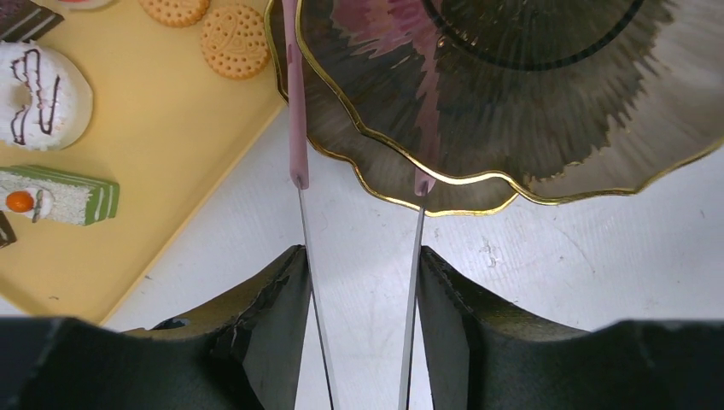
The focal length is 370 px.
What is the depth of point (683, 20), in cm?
13.0
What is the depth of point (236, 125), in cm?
26.7
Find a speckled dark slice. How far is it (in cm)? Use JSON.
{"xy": [28, 19], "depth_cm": 24.0}
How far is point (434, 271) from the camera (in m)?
0.11
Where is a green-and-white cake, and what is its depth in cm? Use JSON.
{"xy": [78, 198], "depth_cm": 23.9}
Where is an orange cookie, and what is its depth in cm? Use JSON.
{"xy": [235, 47], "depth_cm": 24.7}
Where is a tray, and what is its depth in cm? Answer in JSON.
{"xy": [179, 121], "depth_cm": 26.5}
